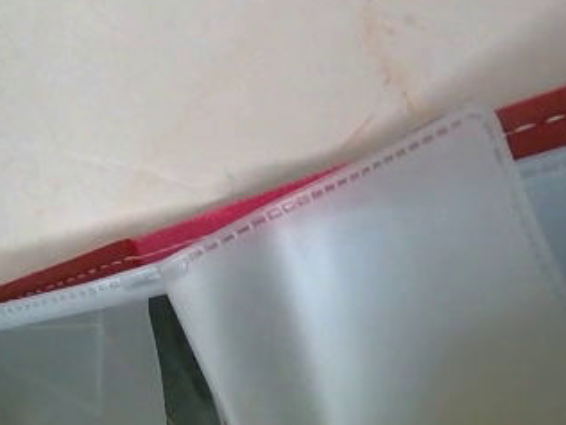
Depth estimate for the point at (378,253), please. Report lengths in millimeters.
81 millimeters.
Depth estimate for the point at (110,420), please. Report lengths in millimeters.
108 millimeters.
Depth estimate for the point at (11,131), please. Report lengths in millimeters.
123 millimeters.
Depth estimate for the point at (459,176), please. Report lengths in millimeters.
74 millimeters.
Depth estimate for the point at (61,271), please. Report lengths in millimeters.
120 millimeters.
